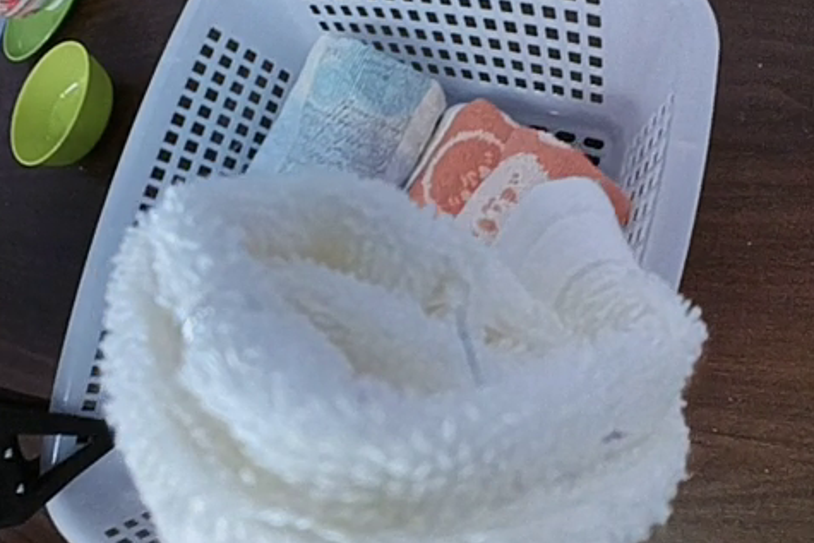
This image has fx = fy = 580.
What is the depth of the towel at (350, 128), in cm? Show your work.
True size ≈ 7.2 cm
Edges: (288, 96), (415, 162)
Size in the image = √((415 - 288)² + (162 - 96)²) = 143 px
Distance = focal length × true size / size in the image = 580 × 7.2 / 143 = 29.2 cm
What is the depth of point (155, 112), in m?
0.290
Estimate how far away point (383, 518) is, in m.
0.055
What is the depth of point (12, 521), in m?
0.241
